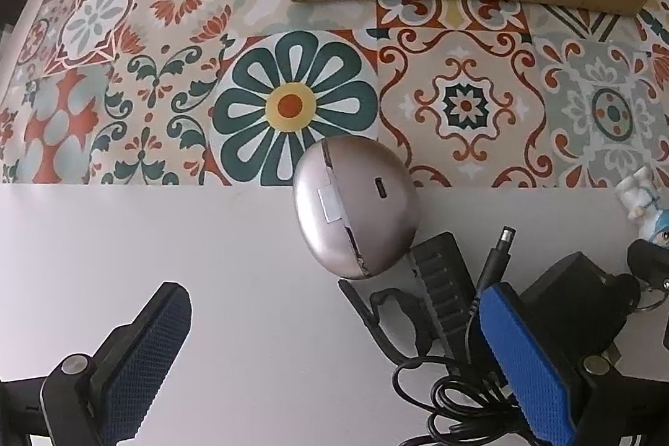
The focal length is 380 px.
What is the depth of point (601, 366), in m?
0.063
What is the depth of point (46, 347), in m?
0.183
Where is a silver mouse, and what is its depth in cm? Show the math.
Location: (355, 192)
Edges: (334, 136), (379, 273)
Apparent size = sqrt((379 - 334)**2 + (273 - 136)**2) = 144 px
Physical size ~ 6.0 cm
Distance = focal length * physical size / apparent size = 380 * 6.0 / 144 = 15.8 cm
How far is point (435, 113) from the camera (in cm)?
18.5
